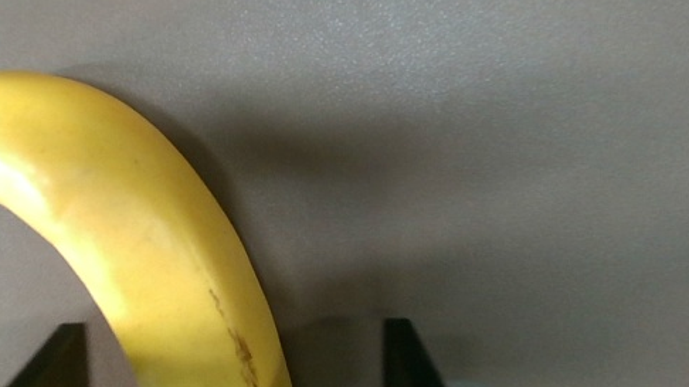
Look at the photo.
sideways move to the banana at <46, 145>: left: 4.4 cm
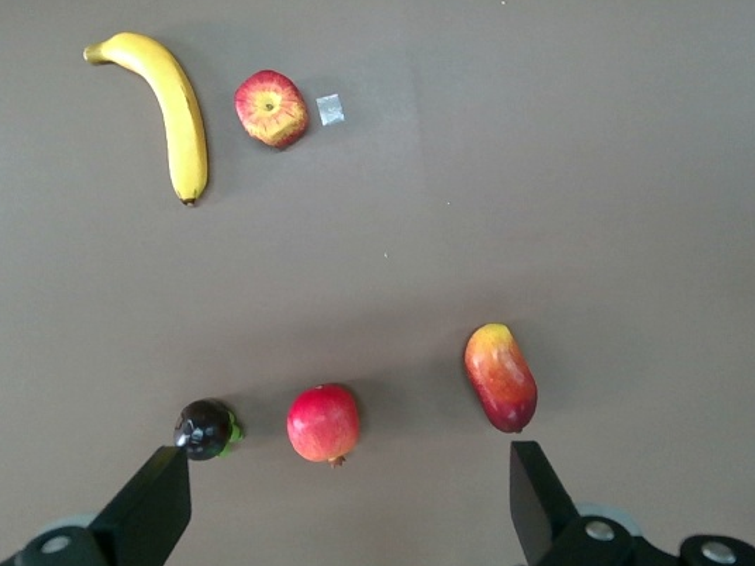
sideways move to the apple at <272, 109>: left: 10.2 cm
